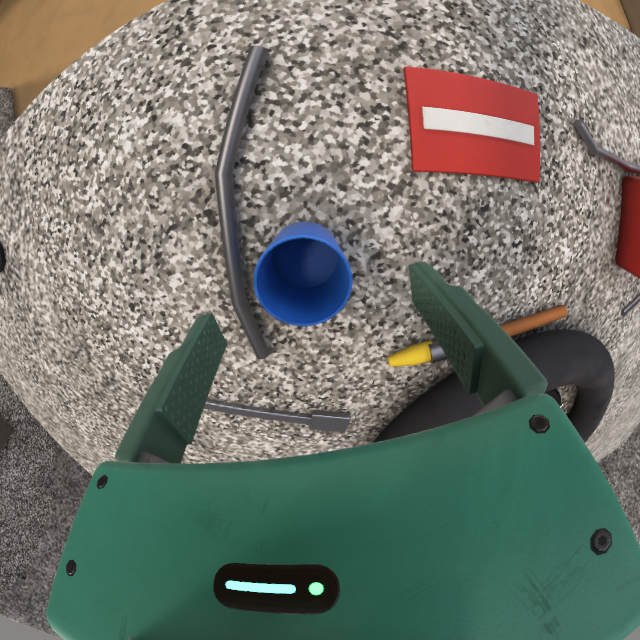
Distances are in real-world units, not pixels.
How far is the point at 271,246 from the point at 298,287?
2.81 inches

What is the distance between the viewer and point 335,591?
0.082 feet

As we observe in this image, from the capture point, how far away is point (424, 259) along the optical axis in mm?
226

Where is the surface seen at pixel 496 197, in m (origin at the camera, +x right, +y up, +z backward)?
(0.152, 0.105, -0.196)

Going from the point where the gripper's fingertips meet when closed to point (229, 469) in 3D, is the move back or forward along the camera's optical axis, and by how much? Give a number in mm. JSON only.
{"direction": "back", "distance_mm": 99}

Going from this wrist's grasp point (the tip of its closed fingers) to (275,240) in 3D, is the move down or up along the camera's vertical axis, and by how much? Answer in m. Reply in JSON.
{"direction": "up", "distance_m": 0.042}

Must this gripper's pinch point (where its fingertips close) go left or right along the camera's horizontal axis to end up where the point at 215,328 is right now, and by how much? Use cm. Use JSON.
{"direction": "left", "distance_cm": 5.2}

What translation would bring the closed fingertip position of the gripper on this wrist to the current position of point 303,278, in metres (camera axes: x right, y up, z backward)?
(-0.009, 0.026, -0.076)

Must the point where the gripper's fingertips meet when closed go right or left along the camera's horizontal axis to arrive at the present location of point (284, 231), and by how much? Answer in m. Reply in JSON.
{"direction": "left", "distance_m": 0.019}

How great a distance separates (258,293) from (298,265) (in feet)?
0.18

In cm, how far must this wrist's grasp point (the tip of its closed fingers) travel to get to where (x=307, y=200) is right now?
9.8

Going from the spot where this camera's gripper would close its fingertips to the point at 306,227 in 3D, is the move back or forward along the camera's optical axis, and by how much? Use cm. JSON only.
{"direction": "forward", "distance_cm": 3.4}

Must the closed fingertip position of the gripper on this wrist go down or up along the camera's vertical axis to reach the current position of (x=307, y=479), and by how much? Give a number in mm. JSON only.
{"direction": "down", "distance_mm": 34}

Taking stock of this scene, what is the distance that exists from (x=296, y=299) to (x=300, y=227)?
54 millimetres

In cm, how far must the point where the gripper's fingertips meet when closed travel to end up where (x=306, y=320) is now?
4.2

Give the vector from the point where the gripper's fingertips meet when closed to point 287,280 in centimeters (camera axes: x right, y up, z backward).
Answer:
(-2.1, 2.4, -7.7)

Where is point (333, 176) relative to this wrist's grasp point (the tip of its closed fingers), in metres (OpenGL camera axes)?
(0.014, 0.099, -0.045)

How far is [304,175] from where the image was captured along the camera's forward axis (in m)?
0.19

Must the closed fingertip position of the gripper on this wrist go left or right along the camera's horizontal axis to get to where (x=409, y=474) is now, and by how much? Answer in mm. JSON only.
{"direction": "right", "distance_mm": 19}

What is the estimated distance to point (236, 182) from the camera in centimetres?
19.0
